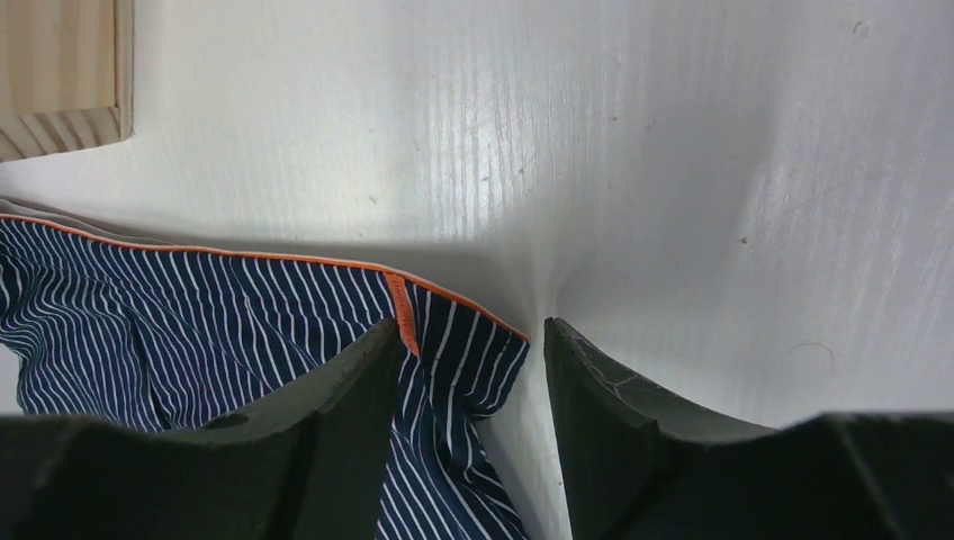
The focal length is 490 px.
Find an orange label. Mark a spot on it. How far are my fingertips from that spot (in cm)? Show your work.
Where the fingertips would meet: pixel (469, 326), depth ≈ 15.0 cm
Orange label: pixel (395, 281), depth ≈ 16.5 cm
Forward = object depth - fingertip depth = 16.5 - 15.0 = 1.5 cm
Right of the fingertips ≈ -2.5 cm
Down from the fingertips ≈ -1.3 cm
Distance = sqrt(forward^2 + right^2 + down^2) = sqrt(1.5^2 + (-2.5)^2 + (-1.3)^2) = 3.2 cm
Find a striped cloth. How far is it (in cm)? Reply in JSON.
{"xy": [156, 332], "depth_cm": 22.8}
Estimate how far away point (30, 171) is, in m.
0.226
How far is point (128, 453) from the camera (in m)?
0.039
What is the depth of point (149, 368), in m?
0.243
